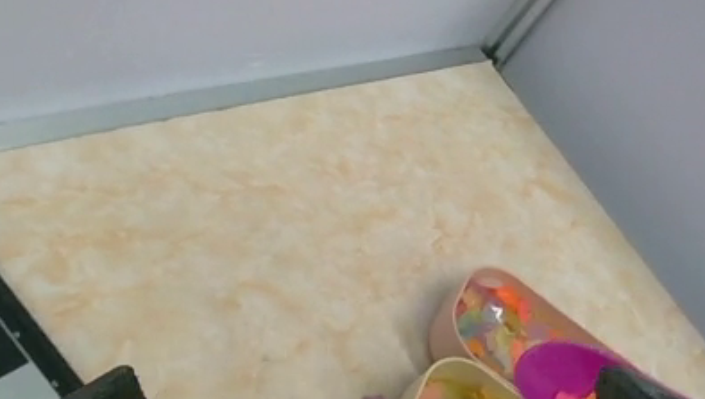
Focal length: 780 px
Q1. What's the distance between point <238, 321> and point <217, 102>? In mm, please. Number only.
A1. 206

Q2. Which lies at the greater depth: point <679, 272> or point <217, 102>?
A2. point <679, 272>

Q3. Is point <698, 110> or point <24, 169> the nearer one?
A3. point <24, 169>

